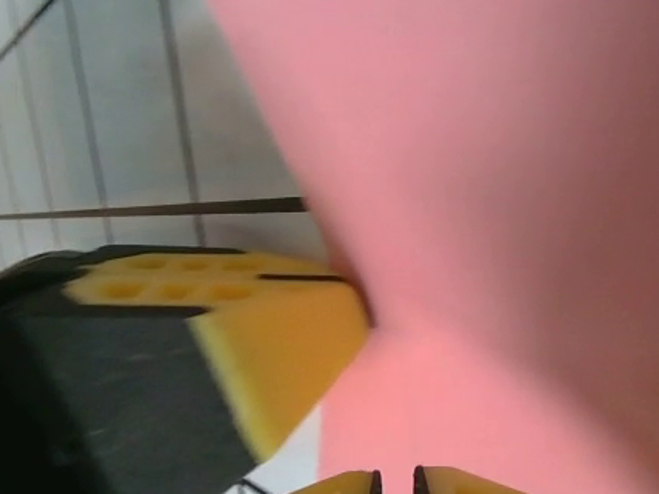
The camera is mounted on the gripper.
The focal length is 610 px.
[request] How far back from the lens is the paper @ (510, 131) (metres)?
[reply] Depth: 0.11 m.
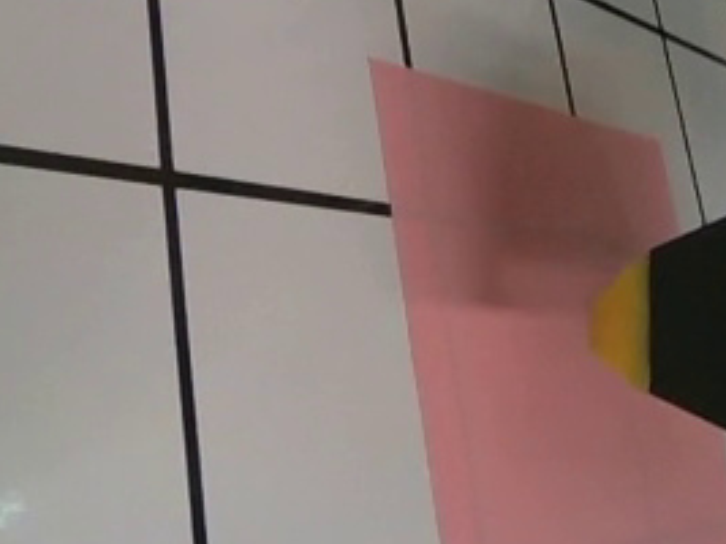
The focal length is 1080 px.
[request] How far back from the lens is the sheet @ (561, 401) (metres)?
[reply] Depth: 0.35 m.
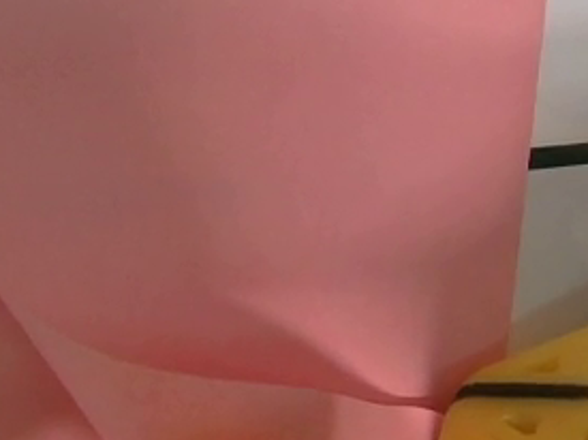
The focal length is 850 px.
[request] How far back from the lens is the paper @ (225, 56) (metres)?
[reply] Depth: 0.12 m.
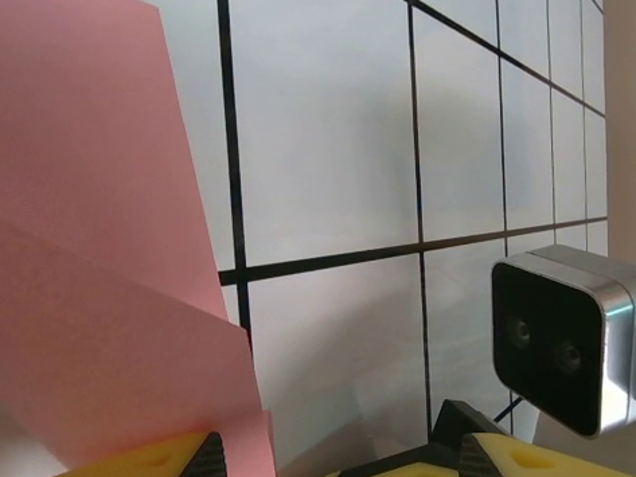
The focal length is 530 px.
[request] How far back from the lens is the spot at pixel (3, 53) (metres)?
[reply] Depth: 0.09 m.
